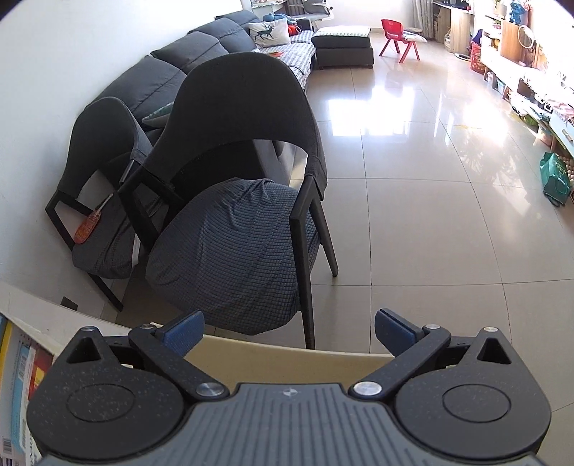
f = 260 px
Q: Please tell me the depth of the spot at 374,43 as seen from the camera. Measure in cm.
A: 248 centimeters
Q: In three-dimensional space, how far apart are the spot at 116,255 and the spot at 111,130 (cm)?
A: 46 centimeters
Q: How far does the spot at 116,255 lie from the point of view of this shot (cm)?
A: 75 centimeters
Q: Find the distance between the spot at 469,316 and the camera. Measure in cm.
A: 83 centimeters
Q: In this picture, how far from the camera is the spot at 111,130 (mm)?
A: 744 millimeters
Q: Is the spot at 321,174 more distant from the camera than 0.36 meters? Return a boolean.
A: True
